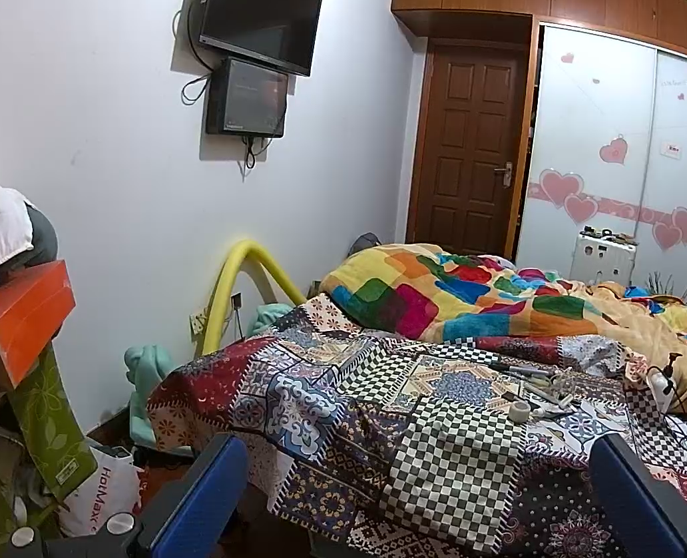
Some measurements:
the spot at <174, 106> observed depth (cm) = 123.6
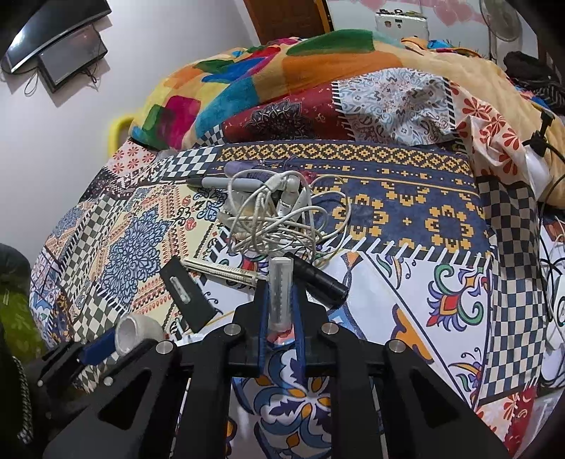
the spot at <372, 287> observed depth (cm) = 12.1
